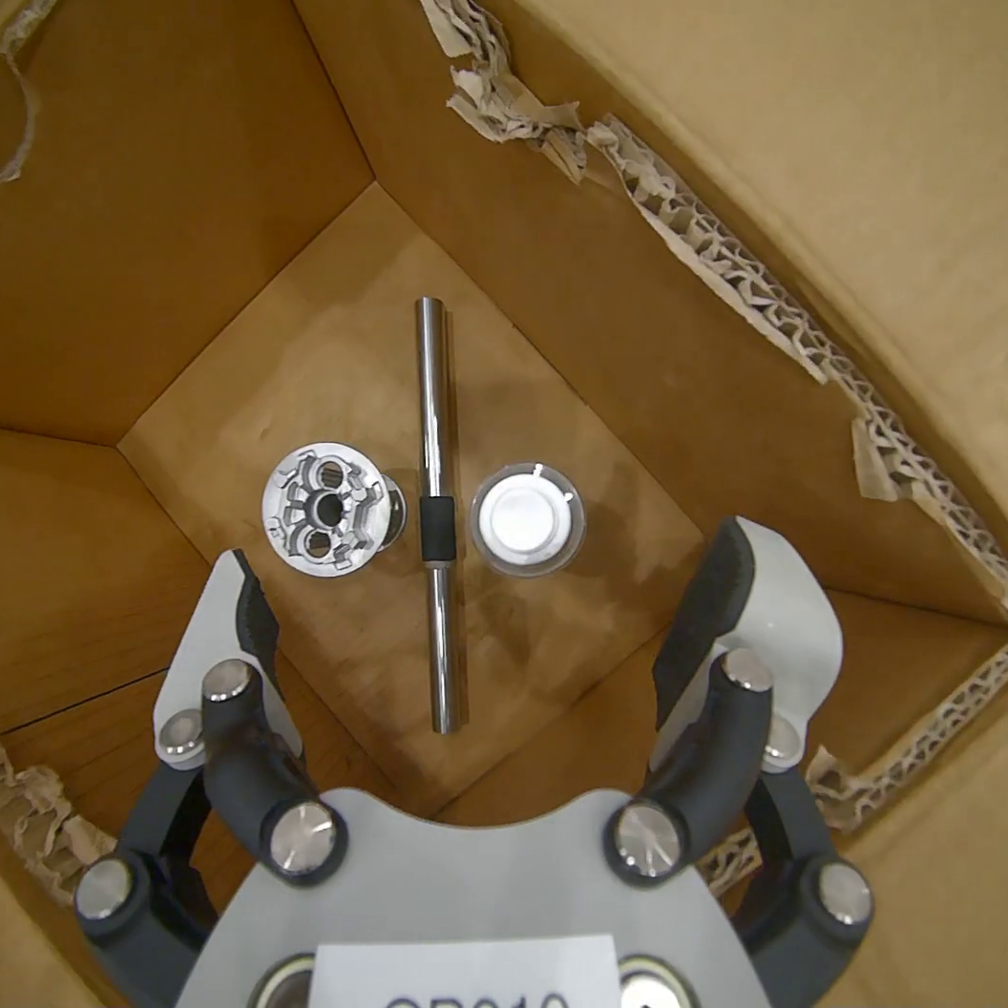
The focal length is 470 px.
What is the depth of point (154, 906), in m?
0.062
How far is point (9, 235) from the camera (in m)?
0.153
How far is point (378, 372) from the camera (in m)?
0.262
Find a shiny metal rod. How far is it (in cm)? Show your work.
Position in the image: (439, 551)
Edges: (426, 297), (449, 732)
Span in the image = sqrt((449 - 426)**2 + (732 - 297)**2) = 436 px
Real span ~ 23.1 cm
Distance from the camera = focal length * real span / span in the image = 470 * 23.1 / 436 = 24.9 cm
